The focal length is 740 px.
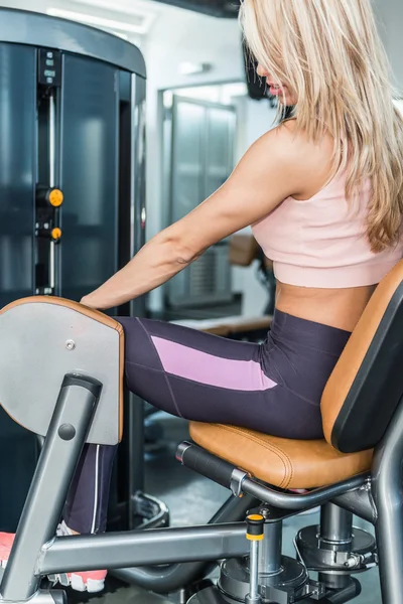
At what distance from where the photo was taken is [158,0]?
4691 millimetres

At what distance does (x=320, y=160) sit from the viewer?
1259mm

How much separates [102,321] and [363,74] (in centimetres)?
63

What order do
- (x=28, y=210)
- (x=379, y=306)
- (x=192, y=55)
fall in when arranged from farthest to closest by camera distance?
(x=192, y=55) > (x=28, y=210) > (x=379, y=306)

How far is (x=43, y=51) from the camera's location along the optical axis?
1953 mm

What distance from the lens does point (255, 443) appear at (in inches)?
52.4

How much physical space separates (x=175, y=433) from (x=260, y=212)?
2.42 m

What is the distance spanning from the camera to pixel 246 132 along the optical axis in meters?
8.06

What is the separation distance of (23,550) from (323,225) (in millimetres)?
787

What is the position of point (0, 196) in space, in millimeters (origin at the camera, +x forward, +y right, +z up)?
(1938, -527, 276)

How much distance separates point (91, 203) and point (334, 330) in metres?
1.03

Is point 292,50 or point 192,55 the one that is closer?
point 292,50

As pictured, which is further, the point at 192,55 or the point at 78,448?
the point at 192,55

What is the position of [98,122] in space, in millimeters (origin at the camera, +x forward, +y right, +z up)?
(2109, -295, 514)

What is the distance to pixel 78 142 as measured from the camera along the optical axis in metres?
2.07

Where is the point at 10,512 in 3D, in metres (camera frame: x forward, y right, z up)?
(2.05, -0.53, -0.59)

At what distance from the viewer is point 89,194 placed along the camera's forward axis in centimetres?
213

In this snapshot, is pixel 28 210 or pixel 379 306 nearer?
pixel 379 306

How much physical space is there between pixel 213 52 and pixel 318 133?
6279 mm

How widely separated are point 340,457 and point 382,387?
0.57 ft

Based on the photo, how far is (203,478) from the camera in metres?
2.99

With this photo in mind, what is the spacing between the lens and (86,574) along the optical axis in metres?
1.43

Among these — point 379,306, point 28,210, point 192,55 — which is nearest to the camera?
point 379,306
